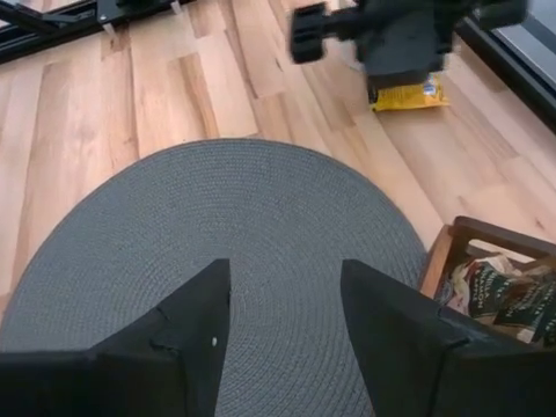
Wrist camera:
How far is point (92, 138) located from point (365, 127), in inches? Just the number.
Answer:
12.4
how much deeper in the frame is point (365, 127) than point (382, 300)
I need it in inches. Just the number.
Answer:
12.0
How far off is point (278, 338) from whoever took this picture, in inches? Just the number.
Answer:
11.2
